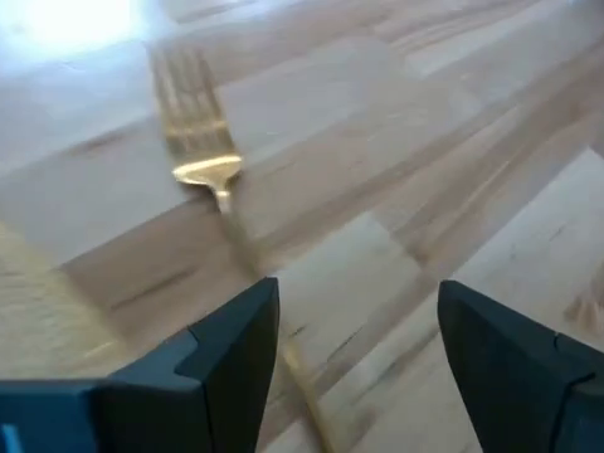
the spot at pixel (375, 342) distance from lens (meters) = 0.157
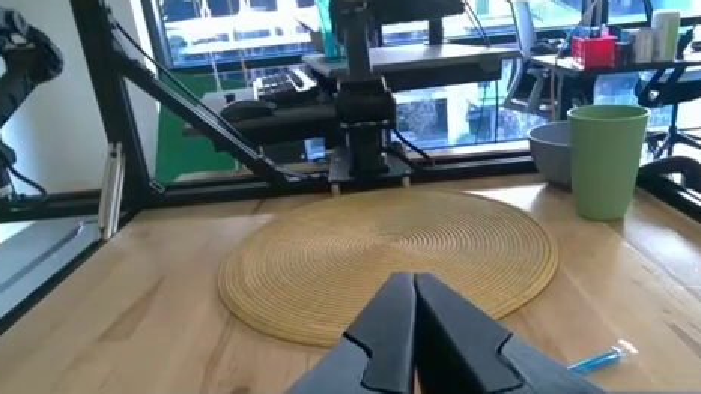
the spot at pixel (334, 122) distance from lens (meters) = 1.033
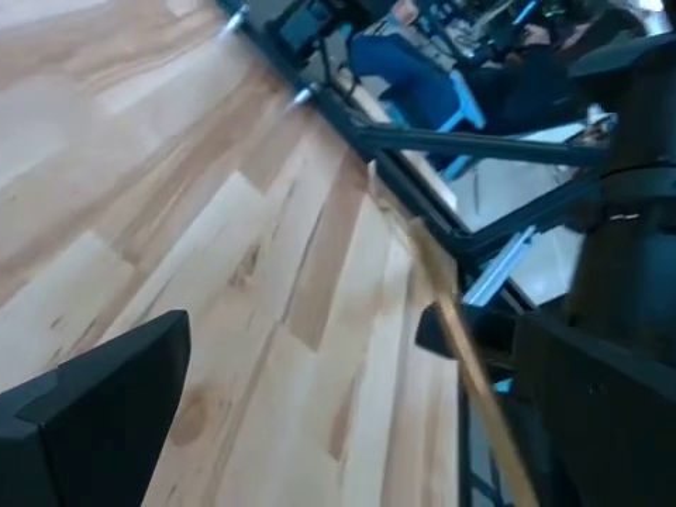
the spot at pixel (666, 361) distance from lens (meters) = 0.140
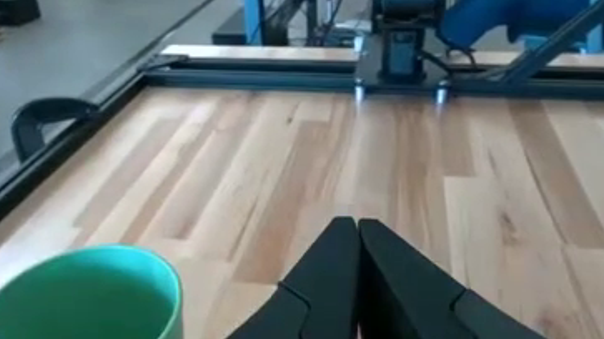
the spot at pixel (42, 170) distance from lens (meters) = 0.587
